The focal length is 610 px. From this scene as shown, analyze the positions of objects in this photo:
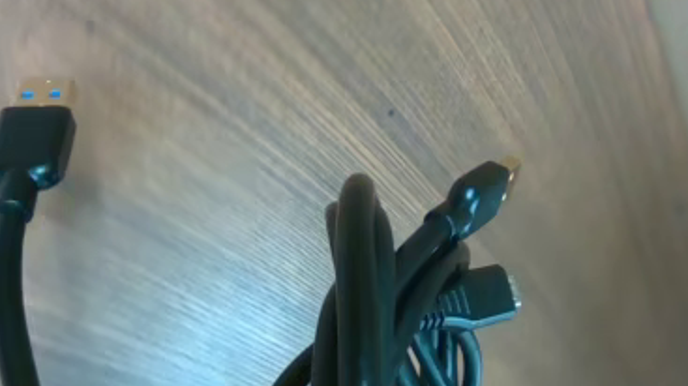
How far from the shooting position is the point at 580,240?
1.561ft

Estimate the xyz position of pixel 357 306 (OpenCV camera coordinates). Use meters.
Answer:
(0.002, 0.017, 0.089)

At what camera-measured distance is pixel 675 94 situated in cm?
52.8

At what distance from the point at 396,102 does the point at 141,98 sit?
0.132m

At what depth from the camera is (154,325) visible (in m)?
0.242

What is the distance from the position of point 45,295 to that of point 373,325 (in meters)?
0.166

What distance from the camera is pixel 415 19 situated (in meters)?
0.303

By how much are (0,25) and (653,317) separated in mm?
643

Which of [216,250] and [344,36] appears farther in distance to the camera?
[344,36]

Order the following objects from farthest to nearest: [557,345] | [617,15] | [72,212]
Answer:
[557,345]
[617,15]
[72,212]

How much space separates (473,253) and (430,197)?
0.063 meters

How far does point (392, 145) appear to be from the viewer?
0.312 metres

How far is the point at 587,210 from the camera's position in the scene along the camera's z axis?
0.471 metres

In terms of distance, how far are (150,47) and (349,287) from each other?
159 mm

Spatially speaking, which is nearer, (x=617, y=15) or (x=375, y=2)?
(x=375, y=2)

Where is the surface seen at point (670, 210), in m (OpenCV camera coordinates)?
(0.317, 0.018, 0.586)

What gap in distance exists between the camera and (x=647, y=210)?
54.8cm

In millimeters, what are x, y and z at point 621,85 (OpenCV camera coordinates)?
(208, -80, 459)

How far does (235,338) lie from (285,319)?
2.8cm

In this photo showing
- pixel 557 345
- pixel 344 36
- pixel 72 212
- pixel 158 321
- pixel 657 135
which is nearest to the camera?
pixel 72 212

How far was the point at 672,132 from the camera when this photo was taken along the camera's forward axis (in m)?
0.545

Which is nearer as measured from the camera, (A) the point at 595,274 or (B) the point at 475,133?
(B) the point at 475,133

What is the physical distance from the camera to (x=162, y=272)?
0.240 meters
